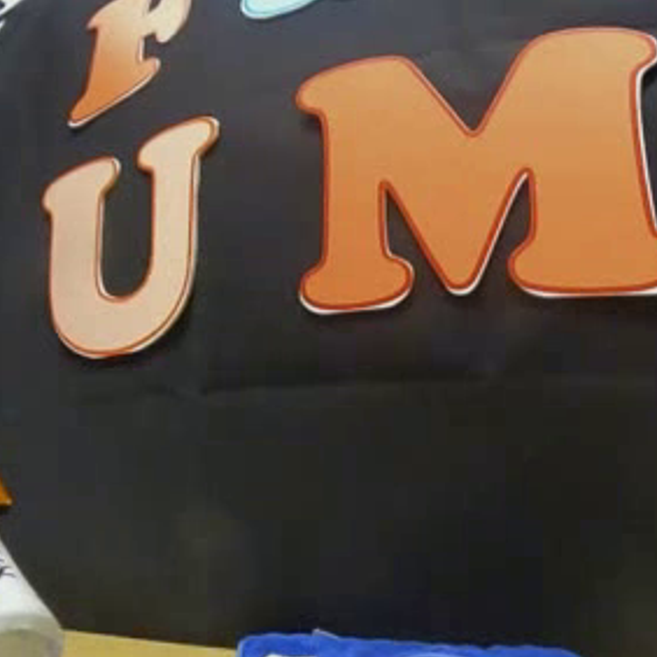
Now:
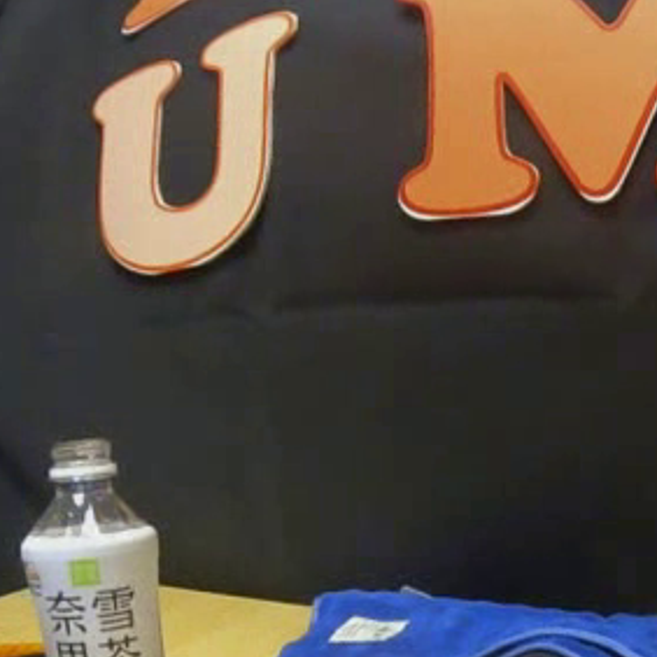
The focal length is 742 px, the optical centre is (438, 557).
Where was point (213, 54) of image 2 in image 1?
[147, 155]
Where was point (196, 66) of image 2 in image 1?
[133, 165]
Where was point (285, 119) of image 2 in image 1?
[208, 219]
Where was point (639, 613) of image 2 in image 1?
[513, 645]
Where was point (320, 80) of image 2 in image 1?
[238, 179]
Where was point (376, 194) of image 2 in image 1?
[282, 290]
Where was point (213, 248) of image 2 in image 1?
[148, 336]
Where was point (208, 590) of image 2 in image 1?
[148, 639]
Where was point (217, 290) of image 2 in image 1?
[153, 372]
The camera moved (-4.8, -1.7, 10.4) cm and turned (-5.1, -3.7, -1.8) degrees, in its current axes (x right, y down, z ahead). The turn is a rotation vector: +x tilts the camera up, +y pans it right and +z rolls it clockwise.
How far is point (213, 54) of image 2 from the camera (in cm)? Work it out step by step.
In image 1: (147, 155)
Lens distortion: too large to triangulate
Estimated depth ≈ 57.6 cm
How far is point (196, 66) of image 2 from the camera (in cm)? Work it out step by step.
In image 1: (133, 165)
Lens distortion: too large to triangulate
Estimated depth ≈ 58.8 cm
